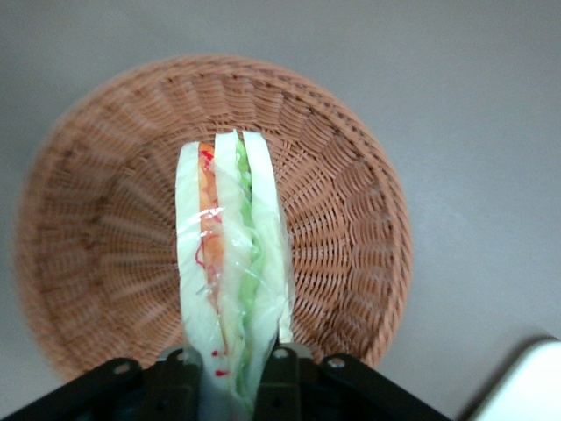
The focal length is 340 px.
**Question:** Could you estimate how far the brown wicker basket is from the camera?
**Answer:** 29.1 centimetres

